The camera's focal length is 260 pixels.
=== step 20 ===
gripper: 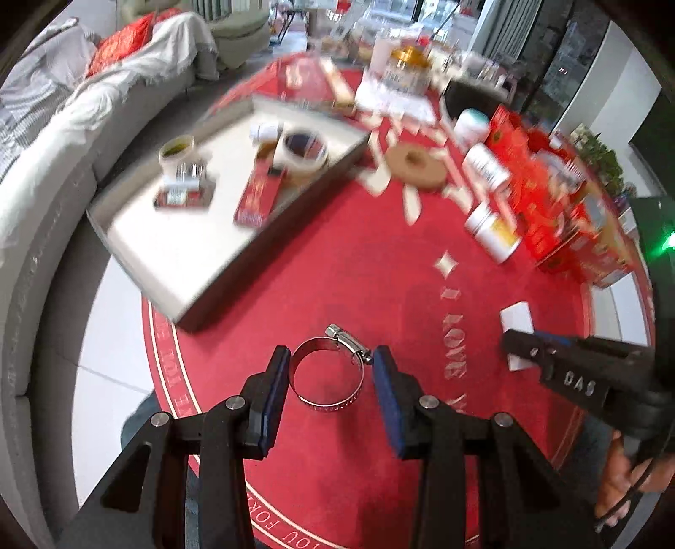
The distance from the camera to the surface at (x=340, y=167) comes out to 26 centimeters.
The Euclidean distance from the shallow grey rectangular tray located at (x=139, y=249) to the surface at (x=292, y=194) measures 17 centimeters.
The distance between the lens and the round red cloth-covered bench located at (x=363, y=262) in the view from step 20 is 23 centimeters.
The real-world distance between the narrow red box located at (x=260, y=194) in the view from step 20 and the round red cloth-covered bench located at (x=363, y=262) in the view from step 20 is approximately 11 centimeters.
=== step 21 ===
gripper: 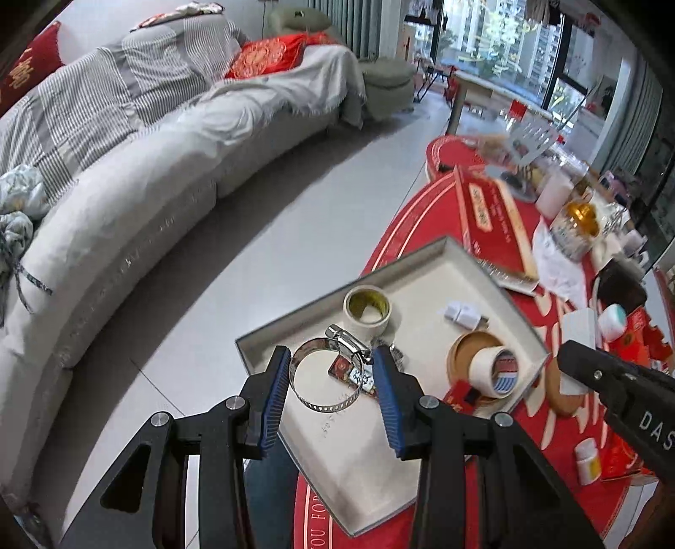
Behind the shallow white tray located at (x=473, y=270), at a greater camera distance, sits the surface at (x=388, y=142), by 115 centimeters.
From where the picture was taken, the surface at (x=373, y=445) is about 20 centimeters away.
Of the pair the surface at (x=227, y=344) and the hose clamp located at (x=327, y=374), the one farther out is the surface at (x=227, y=344).
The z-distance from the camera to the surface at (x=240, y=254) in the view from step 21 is 88 centimeters.
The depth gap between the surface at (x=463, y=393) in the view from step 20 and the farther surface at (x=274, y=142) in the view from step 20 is 8 centimeters.
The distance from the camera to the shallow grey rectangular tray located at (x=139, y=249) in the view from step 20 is 21 centimeters.
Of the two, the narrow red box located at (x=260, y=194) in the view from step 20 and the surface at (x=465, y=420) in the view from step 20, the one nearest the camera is the surface at (x=465, y=420) in the view from step 20.
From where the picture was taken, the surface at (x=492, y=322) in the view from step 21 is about 28 centimeters away.
